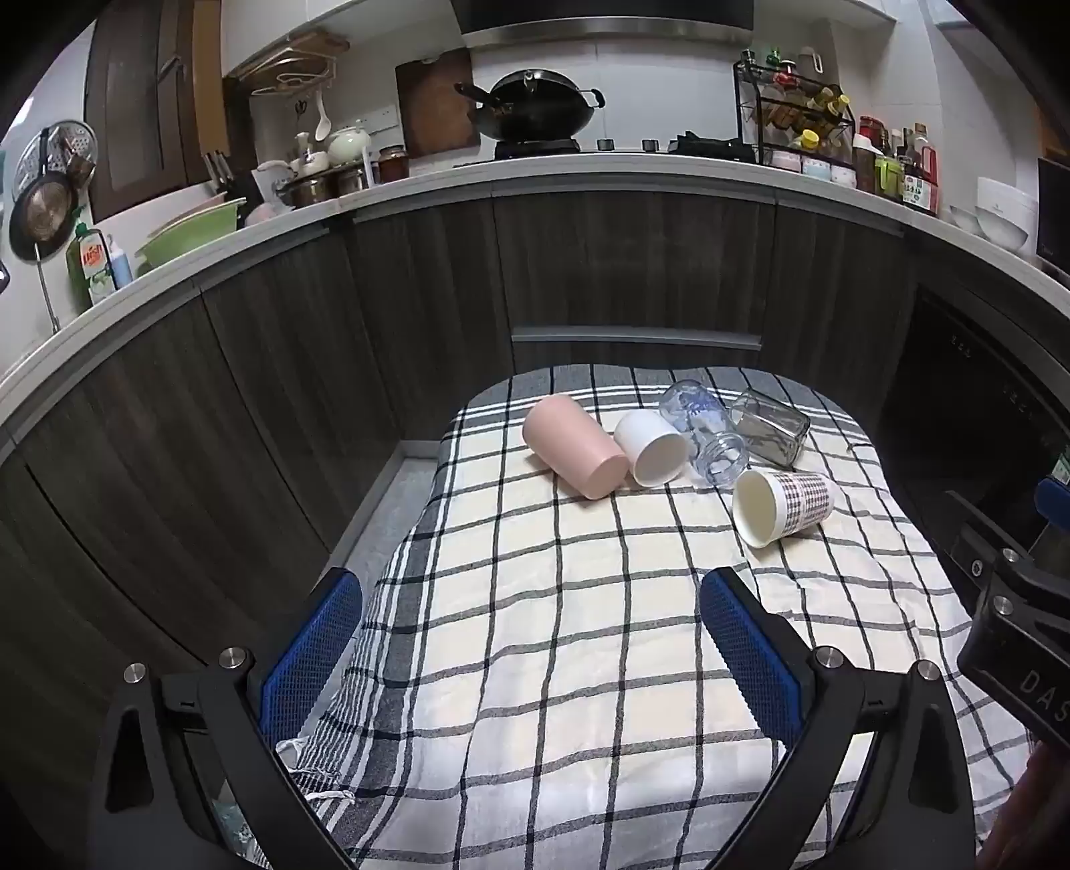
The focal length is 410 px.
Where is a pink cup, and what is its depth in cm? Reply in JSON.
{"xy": [562, 433], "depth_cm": 41.7}
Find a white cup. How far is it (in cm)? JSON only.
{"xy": [655, 451], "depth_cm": 40.1}
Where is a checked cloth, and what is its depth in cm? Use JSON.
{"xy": [536, 702], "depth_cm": 26.0}
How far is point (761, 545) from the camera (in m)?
0.330
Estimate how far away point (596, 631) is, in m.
0.305
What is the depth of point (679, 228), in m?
0.702
